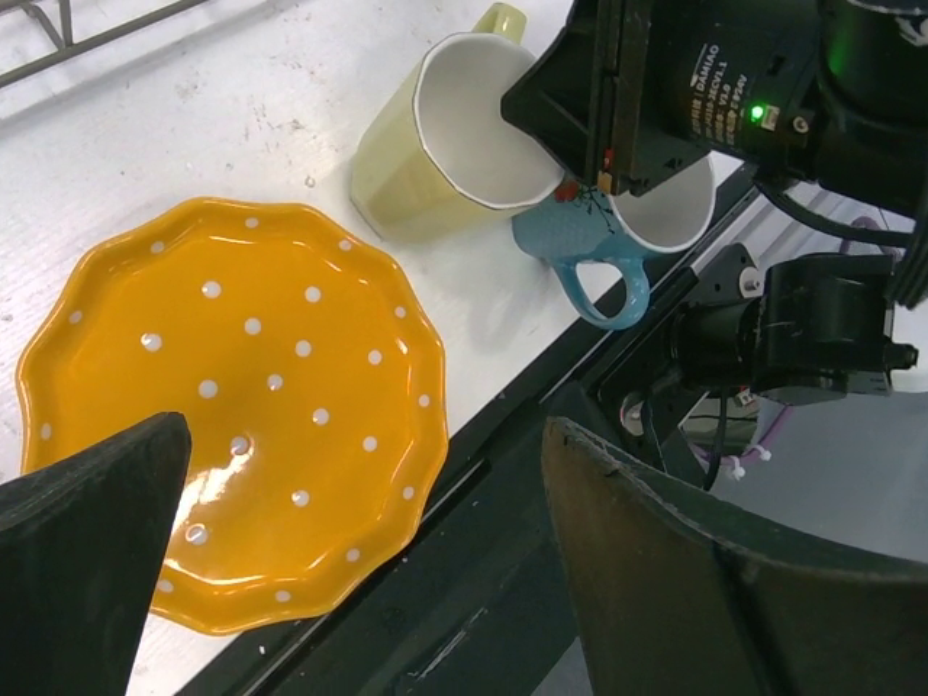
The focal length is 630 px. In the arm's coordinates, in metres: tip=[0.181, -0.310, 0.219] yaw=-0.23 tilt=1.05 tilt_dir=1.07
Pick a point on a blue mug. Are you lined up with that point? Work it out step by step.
Blue mug: pixel (586, 225)
Where the gripper would land, going straight down: (231, 422)
Error right in the image: about 0.180 m
Error up in the image: about 0.109 m
Image right, in the arm's axes = (cos(yaw), sin(yaw)) = (cos(-0.23), sin(-0.23)) = (0.974, -0.228)
Image up, in the arm's axes = (-sin(yaw), cos(yaw)) = (0.228, 0.974)
Move = error right * image right + error up * image up = 0.180 * (0.974, -0.228) + 0.109 * (0.228, 0.974) = (0.200, 0.065) m
Goal = tip + move = (0.181, -0.310) + (0.200, 0.065) = (0.381, -0.245) m
Length of the move = sqrt(0.200^2 + 0.065^2) = 0.210 m
Lined up (within 0.02 m)? 0.210 >= 0.02, so no
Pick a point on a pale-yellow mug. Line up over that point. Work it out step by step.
Pale-yellow mug: pixel (445, 145)
Where the gripper would land, going straight down: (231, 422)
Error right in the image: about 0.091 m
Error up in the image: about 0.135 m
Image right, in the arm's axes = (cos(yaw), sin(yaw)) = (cos(-0.23), sin(-0.23)) = (0.974, -0.228)
Image up, in the arm's axes = (-sin(yaw), cos(yaw)) = (0.228, 0.974)
Move = error right * image right + error up * image up = 0.091 * (0.974, -0.228) + 0.135 * (0.228, 0.974) = (0.119, 0.111) m
Goal = tip + move = (0.181, -0.310) + (0.119, 0.111) = (0.300, -0.199) m
Length of the move = sqrt(0.119^2 + 0.111^2) = 0.163 m
Lined up to begin with (within 0.02 m)? 0.163 >= 0.02, so no
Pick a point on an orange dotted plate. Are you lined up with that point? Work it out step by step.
Orange dotted plate: pixel (237, 319)
Where the gripper would land, going straight down: (231, 422)
Error right in the image: about 0.000 m
Error up in the image: about 0.047 m
Image right, in the arm's axes = (cos(yaw), sin(yaw)) = (cos(-0.23), sin(-0.23)) = (0.974, -0.228)
Image up, in the arm's axes = (-sin(yaw), cos(yaw)) = (0.228, 0.974)
Move = error right * image right + error up * image up = 0.000 * (0.974, -0.228) + 0.047 * (0.228, 0.974) = (0.011, 0.046) m
Goal = tip + move = (0.181, -0.310) + (0.011, 0.046) = (0.192, -0.264) m
Length of the move = sqrt(0.011^2 + 0.046^2) = 0.047 m
Lined up (within 0.02 m)? 0.047 >= 0.02, so no
